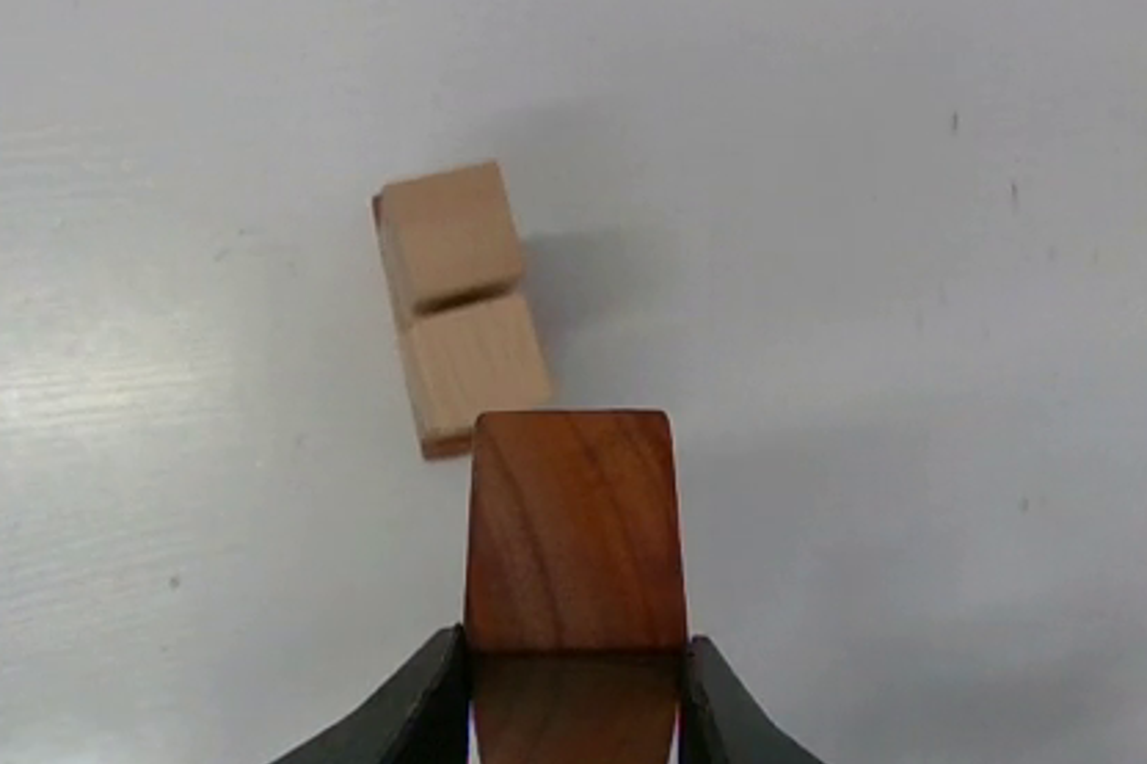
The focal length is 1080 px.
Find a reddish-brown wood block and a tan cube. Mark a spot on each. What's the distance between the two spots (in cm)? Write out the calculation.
Reddish-brown wood block: pixel (574, 522), depth ≈ 15.3 cm
Tan cube: pixel (450, 246), depth ≈ 27.3 cm
Gap across the image ≈ 7.8 cm
Depth gap = 27.3 - 15.3 = 12.0 cm
Distance = √(gap across the image² + depth gap²) = √(7.8² + 12.0²) = 14.3 cm
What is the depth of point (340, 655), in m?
0.38
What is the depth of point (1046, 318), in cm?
42.7
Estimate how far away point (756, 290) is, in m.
0.40
